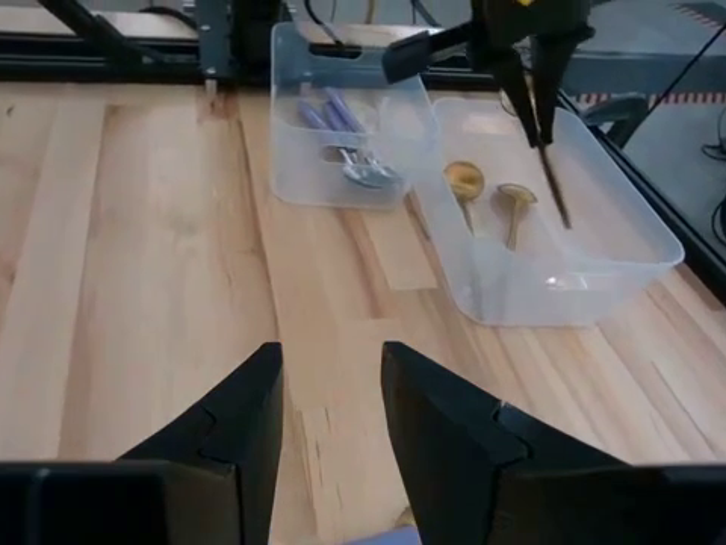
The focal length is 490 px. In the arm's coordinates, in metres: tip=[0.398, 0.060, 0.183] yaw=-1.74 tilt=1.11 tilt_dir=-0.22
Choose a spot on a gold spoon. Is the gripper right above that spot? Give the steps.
Gold spoon: at (516, 191)
Going straight down, the gripper lands: below the picture
Offset right in the picture: about 0.227 m
Offset up in the picture: about 0.323 m
Picture right, in the arm's axes = (cos(yaw), sin(yaw)) = (cos(-1.74), sin(-1.74)) = (-0.168, -0.986)
Picture up, in the arm's axes = (-sin(yaw), cos(yaw)) = (0.986, -0.168)
Move = offset right * picture right + offset up * picture up = 0.227 * (-0.168, -0.986) + 0.323 * (0.986, -0.168) = (0.280, -0.278) m
Target = tip + move = (0.398, 0.060) + (0.280, -0.278) = (0.678, -0.218) m
Length of the move = sqrt(0.280^2 + (-0.278)^2) = 0.395 m
Lined up (within 0.02 m)? 0.395 >= 0.02, so no
